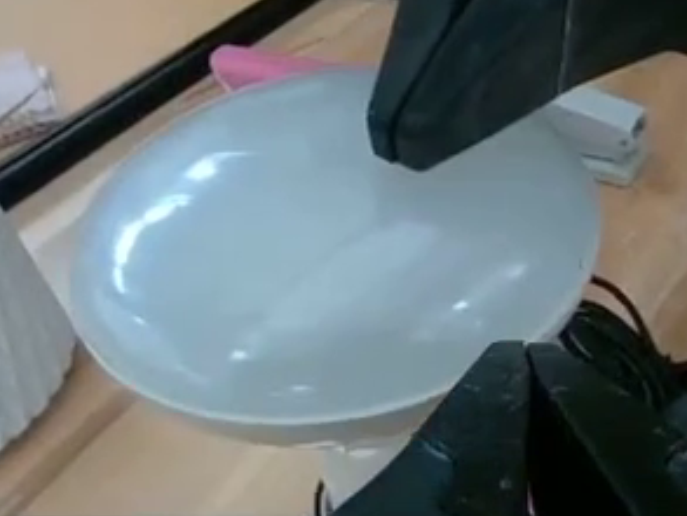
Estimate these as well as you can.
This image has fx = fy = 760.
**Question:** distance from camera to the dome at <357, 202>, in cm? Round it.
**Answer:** 14

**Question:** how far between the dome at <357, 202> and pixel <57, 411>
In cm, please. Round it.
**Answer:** 25

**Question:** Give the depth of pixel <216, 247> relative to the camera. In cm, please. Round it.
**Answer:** 14

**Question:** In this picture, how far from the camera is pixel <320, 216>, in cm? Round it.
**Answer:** 14

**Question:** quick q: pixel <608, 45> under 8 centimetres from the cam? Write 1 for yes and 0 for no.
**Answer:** 0

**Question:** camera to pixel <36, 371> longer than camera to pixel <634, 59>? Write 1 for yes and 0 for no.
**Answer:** 1

